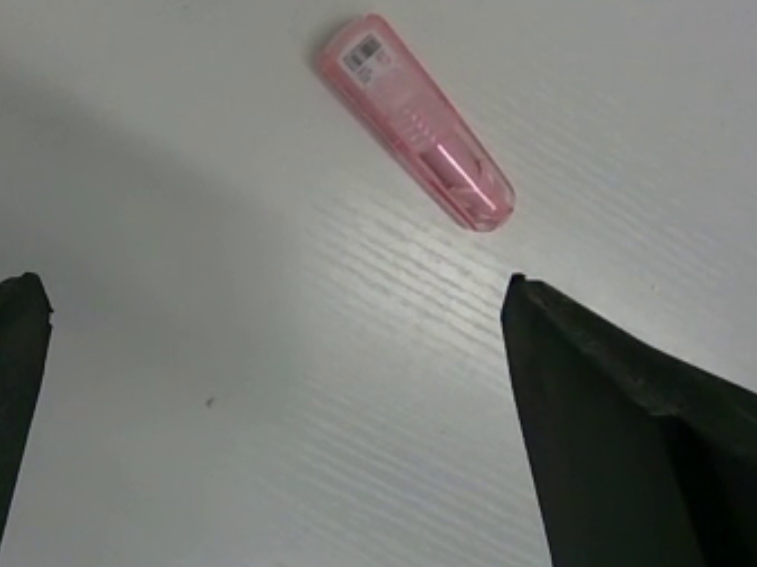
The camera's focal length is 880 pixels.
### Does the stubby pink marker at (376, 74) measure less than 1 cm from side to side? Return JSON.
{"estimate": false}

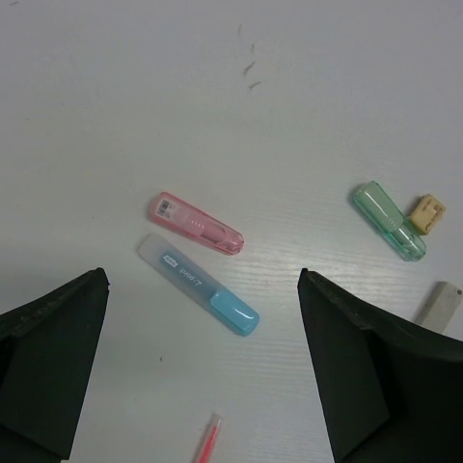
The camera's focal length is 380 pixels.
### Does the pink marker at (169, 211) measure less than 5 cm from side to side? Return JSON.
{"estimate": true}

